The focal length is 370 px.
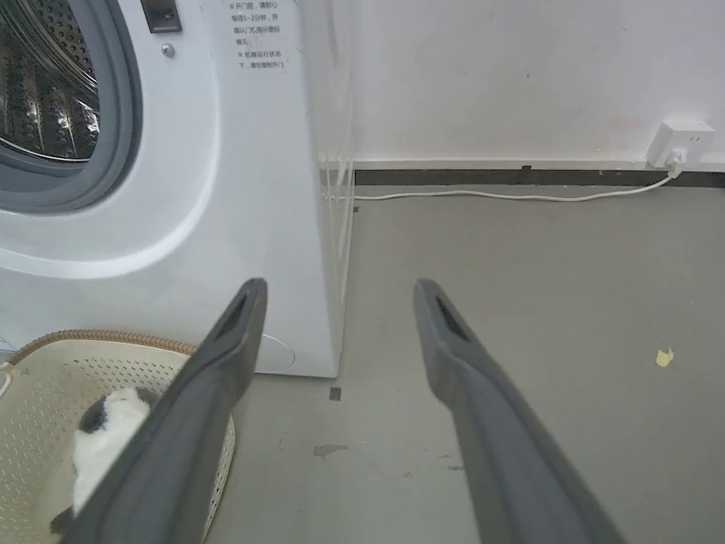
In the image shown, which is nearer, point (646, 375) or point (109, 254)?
point (109, 254)

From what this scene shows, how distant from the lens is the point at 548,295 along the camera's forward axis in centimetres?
67.9

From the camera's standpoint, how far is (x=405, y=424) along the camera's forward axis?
0.525 meters

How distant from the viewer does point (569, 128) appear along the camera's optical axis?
794mm

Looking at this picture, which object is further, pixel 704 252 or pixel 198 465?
pixel 704 252

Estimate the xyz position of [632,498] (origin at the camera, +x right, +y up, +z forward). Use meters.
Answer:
(0.326, -0.274, 0.464)

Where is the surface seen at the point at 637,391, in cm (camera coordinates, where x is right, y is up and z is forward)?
(39.5, -17.2, 55.9)

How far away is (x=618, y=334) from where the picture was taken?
0.626 metres

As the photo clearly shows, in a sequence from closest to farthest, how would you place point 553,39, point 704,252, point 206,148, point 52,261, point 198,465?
point 198,465
point 206,148
point 52,261
point 553,39
point 704,252

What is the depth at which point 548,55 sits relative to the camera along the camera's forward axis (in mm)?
699

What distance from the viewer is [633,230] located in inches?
31.04

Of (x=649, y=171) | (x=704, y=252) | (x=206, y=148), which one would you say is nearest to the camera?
(x=206, y=148)

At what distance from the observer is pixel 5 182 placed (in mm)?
349

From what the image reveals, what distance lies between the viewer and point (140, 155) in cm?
30.3

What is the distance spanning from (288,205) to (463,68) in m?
0.586

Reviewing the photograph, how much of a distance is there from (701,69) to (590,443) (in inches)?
28.17

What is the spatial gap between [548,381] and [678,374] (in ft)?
0.642

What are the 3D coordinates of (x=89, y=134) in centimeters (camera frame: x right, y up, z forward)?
(-38.8, 19.6, 48.2)

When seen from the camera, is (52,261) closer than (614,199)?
Yes

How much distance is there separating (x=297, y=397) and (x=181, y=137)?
40.0 centimetres

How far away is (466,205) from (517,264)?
0.195 metres

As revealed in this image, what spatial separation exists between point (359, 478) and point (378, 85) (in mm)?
701

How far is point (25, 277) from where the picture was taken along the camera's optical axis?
398 mm
